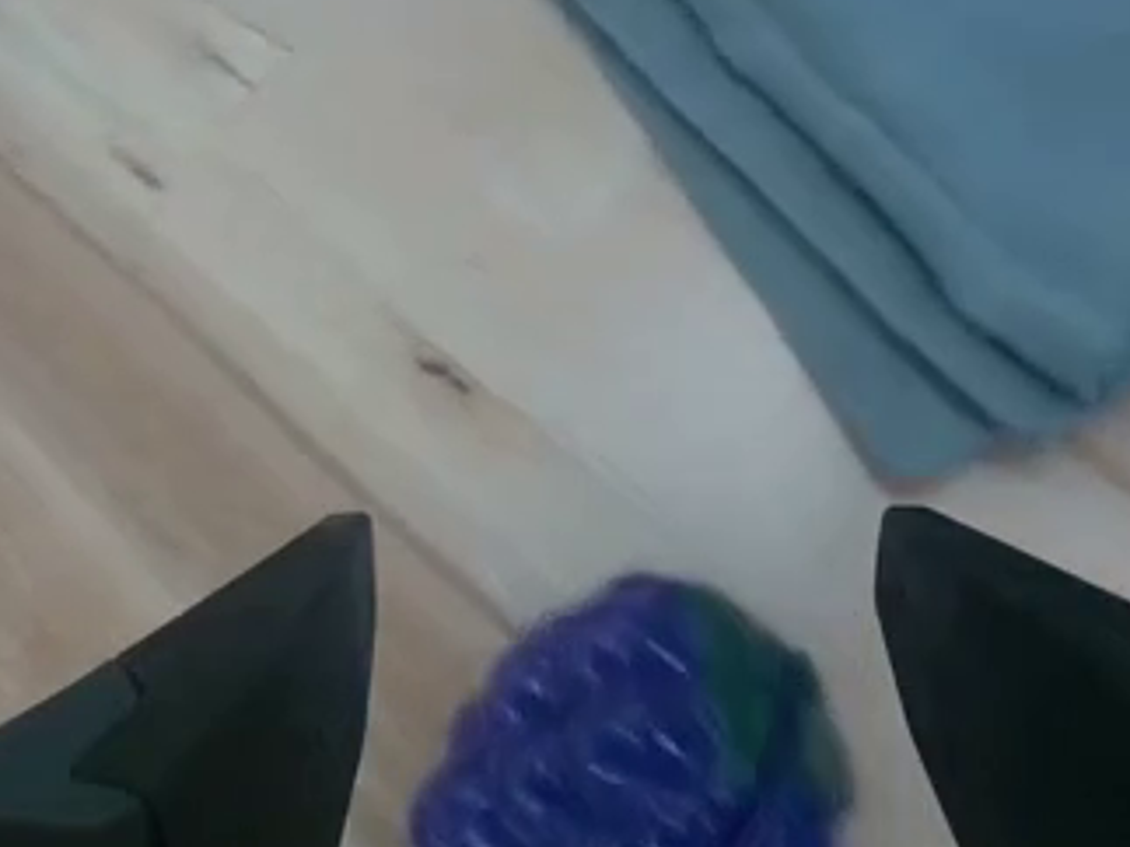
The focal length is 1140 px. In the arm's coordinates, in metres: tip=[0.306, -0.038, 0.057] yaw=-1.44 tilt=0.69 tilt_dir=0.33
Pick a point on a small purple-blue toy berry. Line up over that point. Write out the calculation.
Small purple-blue toy berry: pixel (631, 785)
Where the gripper would land: (653, 590)
Error right in the image ~ -0.003 m
Error up in the image ~ -0.023 m
Image right, in the arm's axes = (cos(yaw), sin(yaw)) = (cos(-1.44), sin(-1.44)) = (0.130, -0.991)
Image up, in the arm's axes = (-sin(yaw), cos(yaw)) = (0.991, 0.130)
Move = error right * image right + error up * image up = -0.003 * (0.130, -0.991) + (-0.023) * (0.991, 0.130) = (-0.023, 0.000) m
New position = tip + move = (0.306, -0.038) + (-0.023, 0.000) = (0.283, -0.038) m
Length of the move = sqrt((-0.023)**2 + 0.000**2) = 0.023 m
Lined up already (within 0.02 m)? 0.023 >= 0.02, so no
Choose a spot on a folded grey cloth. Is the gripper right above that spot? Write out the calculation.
Folded grey cloth: pixel (1044, 40)
Where the gripper would land: (653, 590)
Error right in the image ~ 0.064 m
Error up in the image ~ 0.088 m
Image right, in the arm's axes = (cos(yaw), sin(yaw)) = (cos(-1.44), sin(-1.44)) = (0.130, -0.991)
Image up, in the arm's axes = (-sin(yaw), cos(yaw)) = (0.991, 0.130)
Move = error right * image right + error up * image up = 0.064 * (0.130, -0.991) + 0.088 * (0.991, 0.130) = (0.096, -0.052) m
New position = tip + move = (0.306, -0.038) + (0.096, -0.052) = (0.402, -0.090) m
Length of the move = sqrt(0.096**2 + (-0.052)**2) = 0.109 m
Lined up (within 0.02 m)? 0.109 >= 0.02, so no
